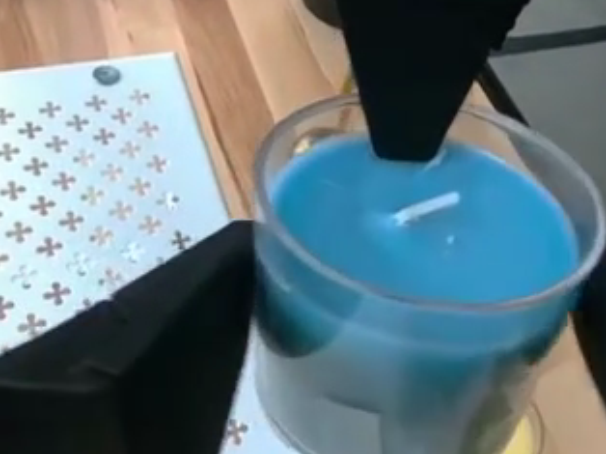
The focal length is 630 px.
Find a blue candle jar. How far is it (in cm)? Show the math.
Pixel: (425, 261)
Edge pixels: (259, 294), (576, 294)
Span in pixels = 576 - 259 = 317 px
Real span ≈ 4.5 cm
Depth = focal length × real span / span in pixels = 630 × 4.5 / 317 = 8.9 cm
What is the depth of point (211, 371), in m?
0.08
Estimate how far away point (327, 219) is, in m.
0.10
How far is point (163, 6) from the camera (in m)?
0.49
